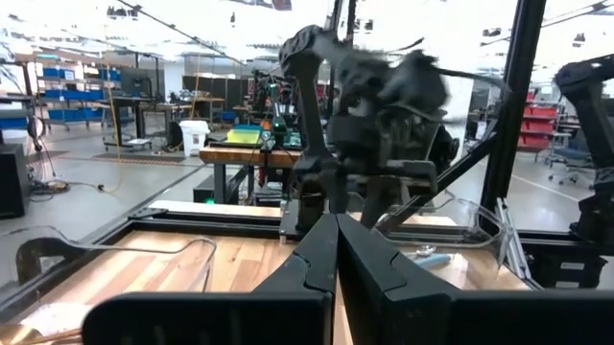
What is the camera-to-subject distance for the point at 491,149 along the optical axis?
0.586 metres

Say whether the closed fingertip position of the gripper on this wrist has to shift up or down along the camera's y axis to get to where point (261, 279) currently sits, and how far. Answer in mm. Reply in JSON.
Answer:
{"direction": "down", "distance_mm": 146}

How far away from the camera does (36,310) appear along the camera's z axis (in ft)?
1.264

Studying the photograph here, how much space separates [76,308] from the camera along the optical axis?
394 millimetres

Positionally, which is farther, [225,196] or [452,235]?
[225,196]

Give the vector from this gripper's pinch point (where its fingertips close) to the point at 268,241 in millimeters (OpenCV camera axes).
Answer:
(-91, 113, 510)

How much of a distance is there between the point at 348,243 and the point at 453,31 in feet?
17.464

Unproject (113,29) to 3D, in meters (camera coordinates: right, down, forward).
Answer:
(-2.913, -2.176, 4.582)

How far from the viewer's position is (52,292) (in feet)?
1.383

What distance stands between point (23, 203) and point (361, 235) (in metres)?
3.652

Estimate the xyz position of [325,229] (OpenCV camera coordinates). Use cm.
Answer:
(0.5, 1.6, 9.1)

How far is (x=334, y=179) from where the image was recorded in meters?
0.429

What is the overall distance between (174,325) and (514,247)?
0.659 metres

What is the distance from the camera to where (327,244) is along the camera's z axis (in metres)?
0.079

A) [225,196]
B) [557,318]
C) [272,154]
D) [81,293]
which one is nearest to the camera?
[557,318]

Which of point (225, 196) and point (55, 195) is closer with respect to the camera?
point (225, 196)

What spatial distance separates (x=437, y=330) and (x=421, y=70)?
381 millimetres

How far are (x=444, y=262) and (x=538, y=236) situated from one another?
13.19 inches

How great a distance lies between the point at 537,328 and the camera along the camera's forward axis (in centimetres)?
3.6

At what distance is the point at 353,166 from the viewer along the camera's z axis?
1.344ft

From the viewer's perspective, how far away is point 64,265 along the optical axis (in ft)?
1.534

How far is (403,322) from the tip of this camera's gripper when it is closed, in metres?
0.060

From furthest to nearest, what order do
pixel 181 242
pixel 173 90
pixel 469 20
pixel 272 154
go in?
pixel 173 90
pixel 469 20
pixel 272 154
pixel 181 242

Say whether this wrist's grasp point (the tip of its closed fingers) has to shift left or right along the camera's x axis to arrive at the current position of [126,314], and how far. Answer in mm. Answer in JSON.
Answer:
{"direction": "left", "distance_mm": 31}

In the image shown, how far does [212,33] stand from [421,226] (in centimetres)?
492.7

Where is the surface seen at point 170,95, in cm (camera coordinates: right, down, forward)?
(-223.7, -128.6, 498.7)

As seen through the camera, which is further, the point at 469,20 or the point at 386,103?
the point at 469,20
